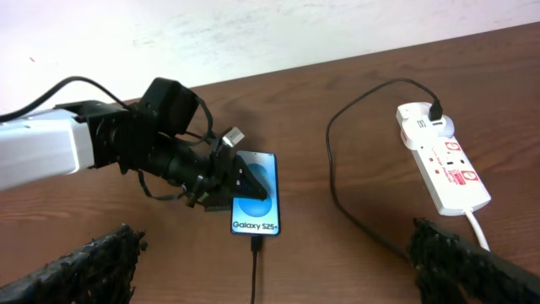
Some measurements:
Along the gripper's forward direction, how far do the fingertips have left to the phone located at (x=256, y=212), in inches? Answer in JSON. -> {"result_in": 10.9}
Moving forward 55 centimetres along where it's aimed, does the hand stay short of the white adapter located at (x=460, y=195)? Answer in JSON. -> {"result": false}
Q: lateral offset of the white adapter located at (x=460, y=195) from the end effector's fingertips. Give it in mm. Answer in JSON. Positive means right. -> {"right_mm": 257}
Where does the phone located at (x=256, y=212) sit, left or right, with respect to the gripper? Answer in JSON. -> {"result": "left"}
